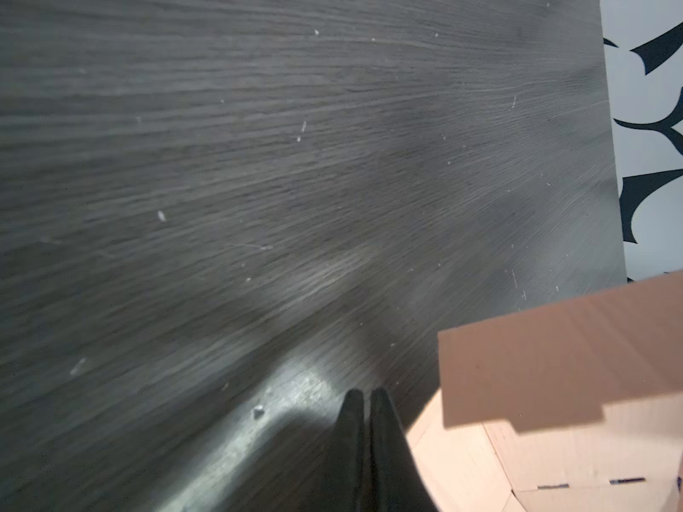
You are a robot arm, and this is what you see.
<question>I need to know which is nearer the camera, pixel (82, 362) or pixel (306, 355).</question>
<answer>pixel (82, 362)</answer>
<question>Compute the depth of pixel (620, 141) in camera coordinates. I need it in centimetres. Leave out the unit.</question>
<answer>44.1</answer>
<question>Next, the distance between pixel (620, 141) and pixel (306, 355). I need it in centimetres. Leave out the unit.</question>
<answer>62.6</answer>
